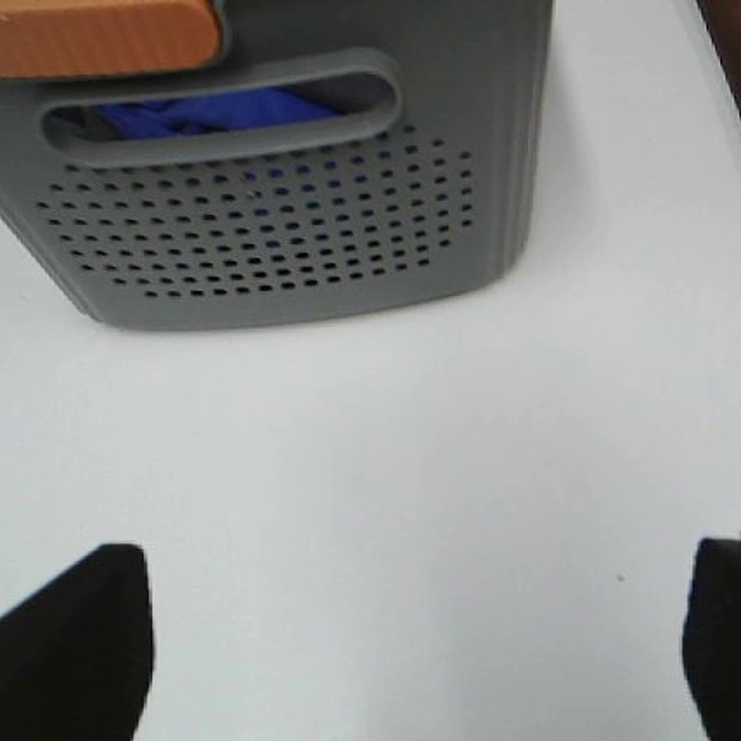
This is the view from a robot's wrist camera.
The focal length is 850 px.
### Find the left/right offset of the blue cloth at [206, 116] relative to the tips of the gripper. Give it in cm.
left by 7.2

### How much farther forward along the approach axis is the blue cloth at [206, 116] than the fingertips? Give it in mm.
217

